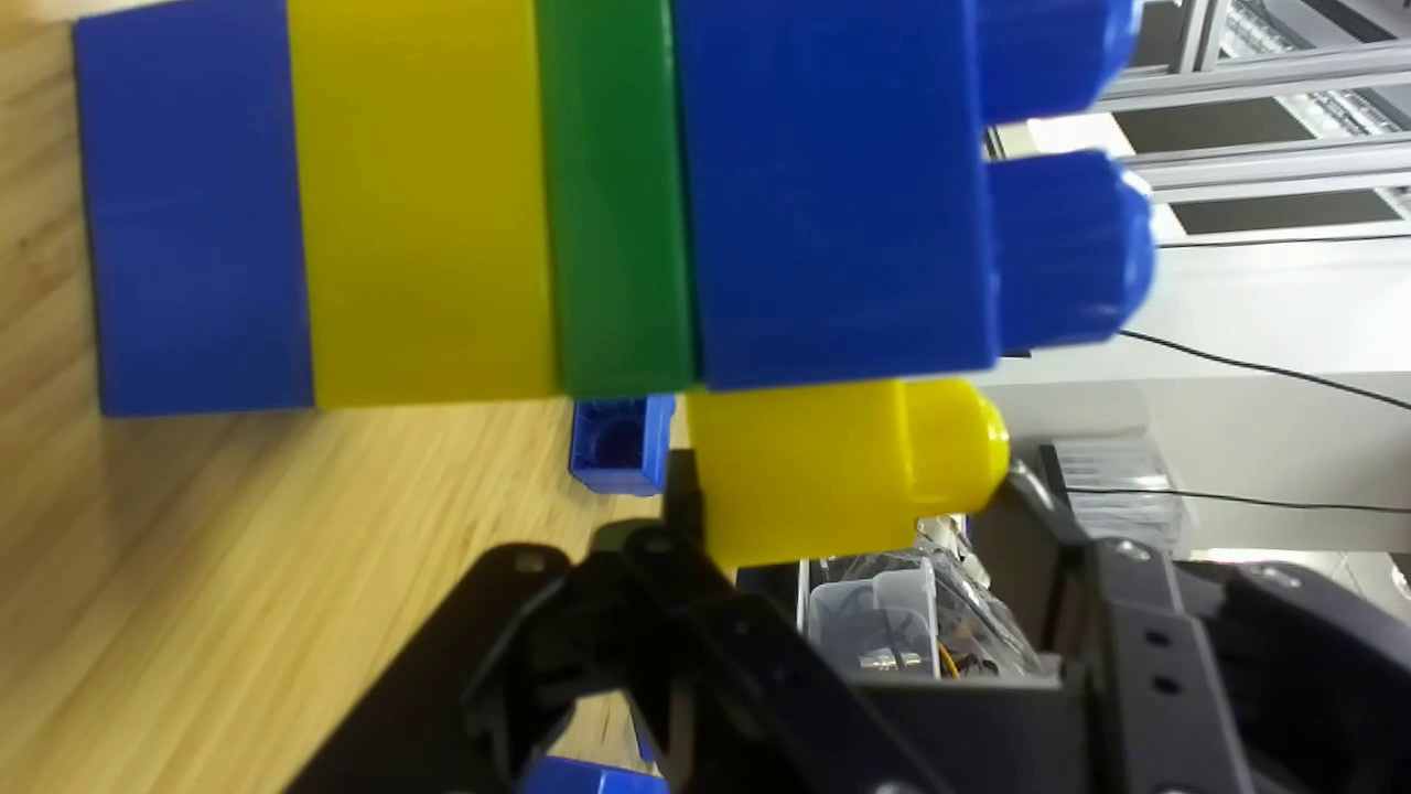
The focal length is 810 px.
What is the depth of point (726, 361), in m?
0.115
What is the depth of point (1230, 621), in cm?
11.6
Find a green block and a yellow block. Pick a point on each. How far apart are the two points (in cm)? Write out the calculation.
Green block: at (616, 199), depth ≈ 11.4 cm
Yellow block: at (804, 474), depth ≈ 14.1 cm
Gap in the image plane ≈ 5.1 cm
Depth gap = 14.1 - 11.4 = 2.7 cm
Distance = √(gap in the image plane² + depth gap²) = √(5.1² + 2.7²) = 5.8 cm
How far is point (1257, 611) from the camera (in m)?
0.114
